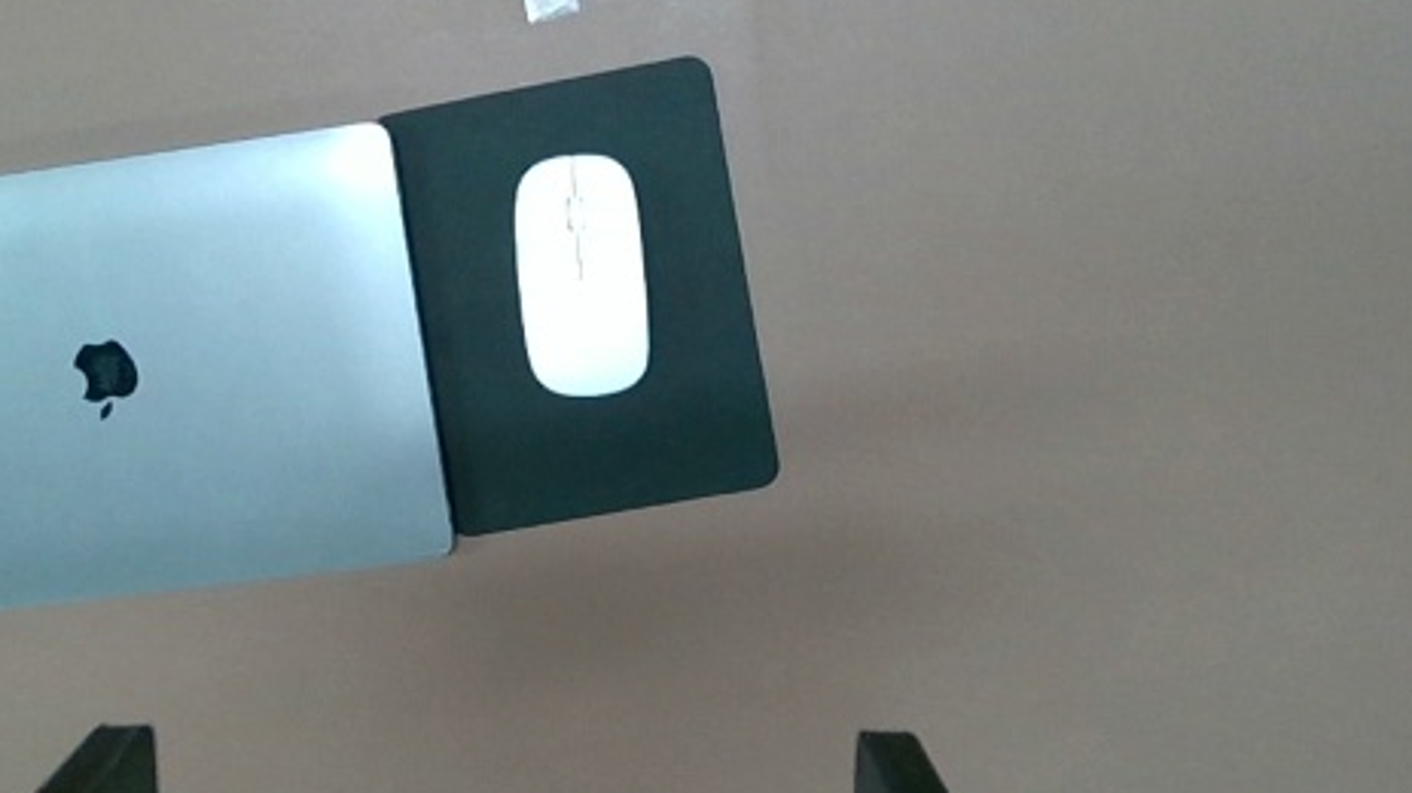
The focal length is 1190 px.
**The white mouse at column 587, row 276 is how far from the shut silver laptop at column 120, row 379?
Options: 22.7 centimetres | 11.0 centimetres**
22.7 centimetres

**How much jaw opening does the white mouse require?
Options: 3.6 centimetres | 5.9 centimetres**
5.9 centimetres

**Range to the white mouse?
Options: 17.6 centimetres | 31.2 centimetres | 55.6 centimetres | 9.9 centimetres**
55.6 centimetres

